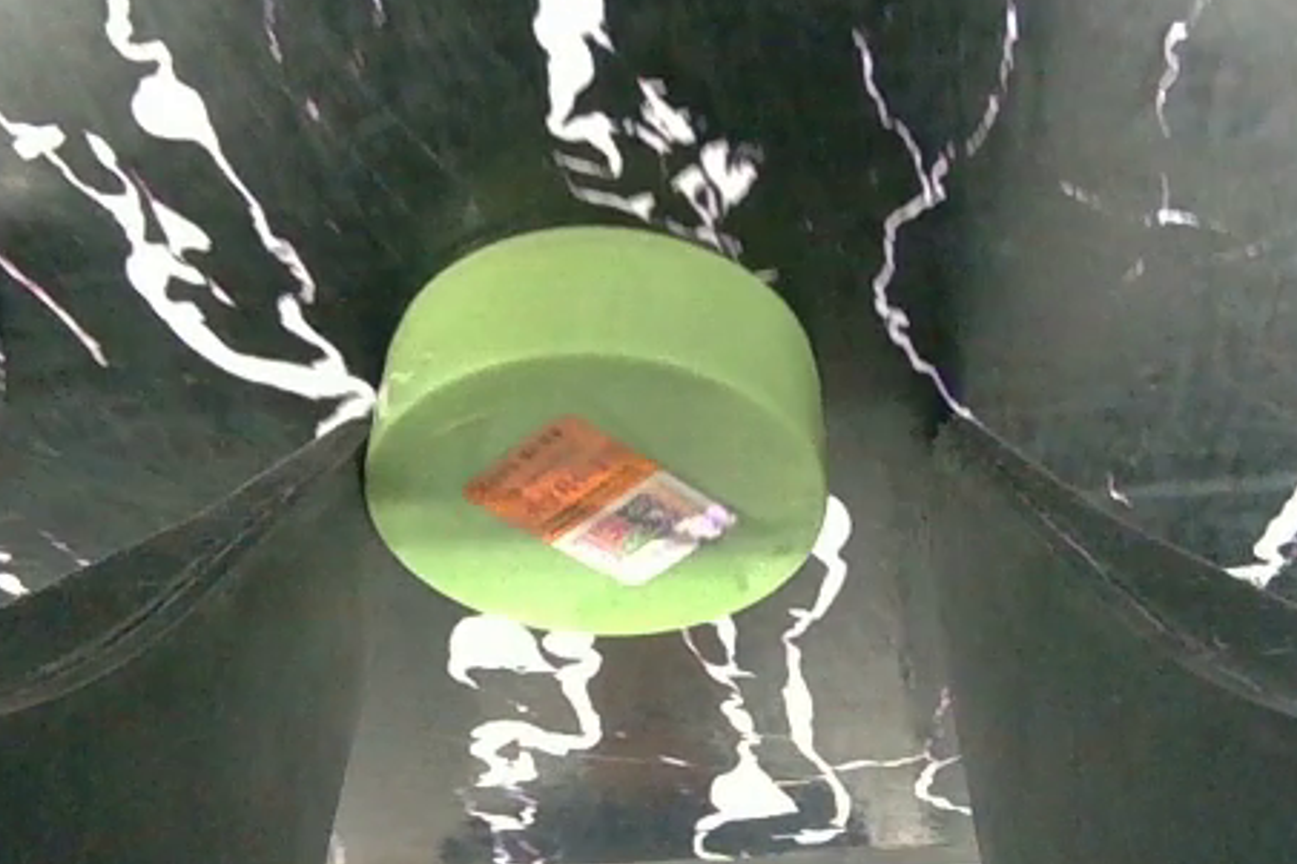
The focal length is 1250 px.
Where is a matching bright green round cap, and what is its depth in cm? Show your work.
Location: (604, 325)
Opposite edges: (374, 430), (822, 430)
Size in the image = 822 - 374 = 448 px
Real size ≈ 4.5 cm
Distance from the camera = focal length · real size / size in the image = 1250 · 4.5 / 448 = 12.6 cm
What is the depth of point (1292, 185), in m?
0.124
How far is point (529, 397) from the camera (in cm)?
12.1
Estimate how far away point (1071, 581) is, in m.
0.095
